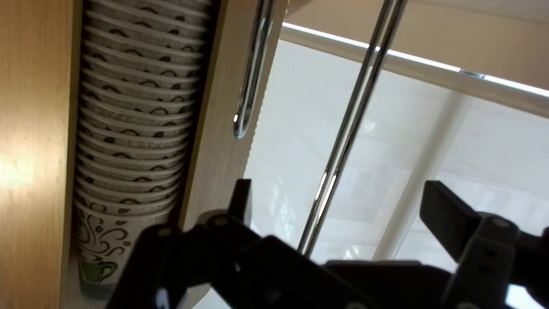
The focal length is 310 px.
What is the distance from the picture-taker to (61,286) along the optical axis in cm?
26.5

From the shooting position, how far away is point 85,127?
22.5 cm

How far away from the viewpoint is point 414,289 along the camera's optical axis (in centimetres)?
8.5

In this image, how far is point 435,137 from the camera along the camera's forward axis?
0.696 metres

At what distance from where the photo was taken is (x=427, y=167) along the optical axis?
719mm

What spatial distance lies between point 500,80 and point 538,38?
0.077 meters

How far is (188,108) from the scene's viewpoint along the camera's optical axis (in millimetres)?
243

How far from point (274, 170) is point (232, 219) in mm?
786

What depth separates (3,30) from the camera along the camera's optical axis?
0.728 ft

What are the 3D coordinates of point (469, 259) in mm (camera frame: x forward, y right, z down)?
(89, 54, 29)

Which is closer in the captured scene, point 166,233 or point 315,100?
point 166,233

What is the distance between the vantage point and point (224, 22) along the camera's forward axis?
21.9cm

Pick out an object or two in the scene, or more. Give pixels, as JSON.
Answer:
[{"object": "long double metal rod", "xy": [333, 177]}, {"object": "shorter loop-ended wire", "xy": [240, 128]}]

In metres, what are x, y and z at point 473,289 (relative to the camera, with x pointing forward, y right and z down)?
(0.075, 0.047, 0.032)

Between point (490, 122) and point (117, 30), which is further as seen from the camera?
point (490, 122)

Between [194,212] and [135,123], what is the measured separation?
102 millimetres

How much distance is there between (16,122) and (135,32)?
0.420 ft

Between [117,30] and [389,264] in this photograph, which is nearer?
[389,264]
